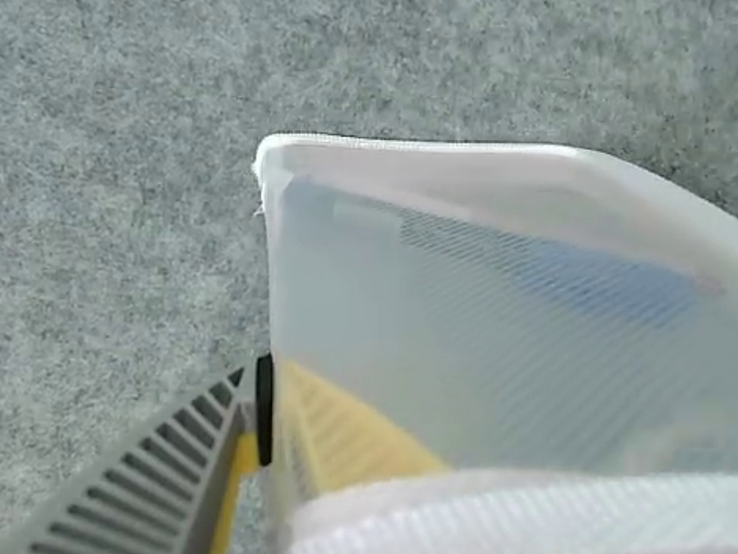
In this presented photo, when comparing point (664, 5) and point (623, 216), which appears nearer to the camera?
point (623, 216)

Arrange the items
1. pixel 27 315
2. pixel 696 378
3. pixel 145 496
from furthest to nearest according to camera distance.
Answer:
pixel 27 315
pixel 696 378
pixel 145 496

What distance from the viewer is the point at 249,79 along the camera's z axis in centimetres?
27.4

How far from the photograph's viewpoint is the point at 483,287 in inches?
7.37

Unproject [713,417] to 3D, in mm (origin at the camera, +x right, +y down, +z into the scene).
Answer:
(82, 34, 176)

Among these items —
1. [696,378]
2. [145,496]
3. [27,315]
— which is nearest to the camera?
[145,496]

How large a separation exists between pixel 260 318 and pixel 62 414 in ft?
0.268

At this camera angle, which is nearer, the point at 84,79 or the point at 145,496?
the point at 145,496

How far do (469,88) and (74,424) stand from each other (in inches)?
7.79

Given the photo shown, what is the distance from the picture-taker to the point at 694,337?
18.5 centimetres

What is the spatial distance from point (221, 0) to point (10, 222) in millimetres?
117

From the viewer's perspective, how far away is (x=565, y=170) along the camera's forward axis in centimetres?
21.0

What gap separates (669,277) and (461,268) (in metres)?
0.054

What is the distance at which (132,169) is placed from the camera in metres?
0.266

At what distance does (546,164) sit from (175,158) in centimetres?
13.9

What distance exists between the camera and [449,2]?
0.284 m

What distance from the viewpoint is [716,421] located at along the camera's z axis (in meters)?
0.176

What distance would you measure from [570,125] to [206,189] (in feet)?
0.470

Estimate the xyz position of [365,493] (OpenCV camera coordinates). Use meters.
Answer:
(0.000, 0.024, 0.079)

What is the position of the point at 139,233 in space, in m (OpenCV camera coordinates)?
(-0.087, -0.016, 0.265)

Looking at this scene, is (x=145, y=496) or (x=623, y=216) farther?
(x=623, y=216)

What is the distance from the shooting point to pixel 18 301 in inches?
10.19

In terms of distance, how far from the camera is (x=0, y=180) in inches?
10.25
